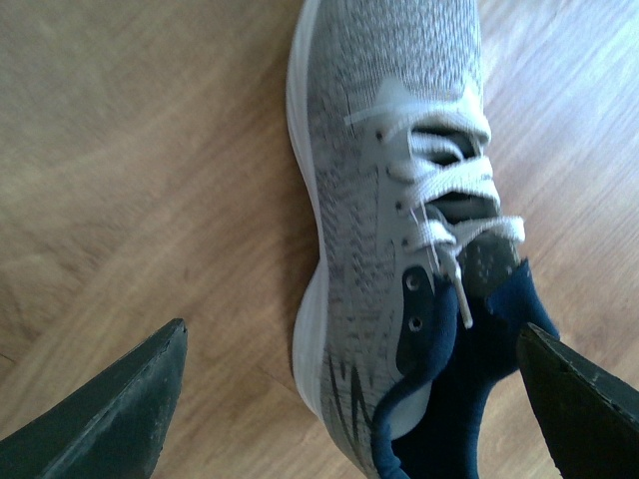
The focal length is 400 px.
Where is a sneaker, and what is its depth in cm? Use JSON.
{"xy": [389, 130], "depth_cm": 15.0}
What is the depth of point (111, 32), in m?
0.182
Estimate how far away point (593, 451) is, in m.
0.075
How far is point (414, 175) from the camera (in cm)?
14.3
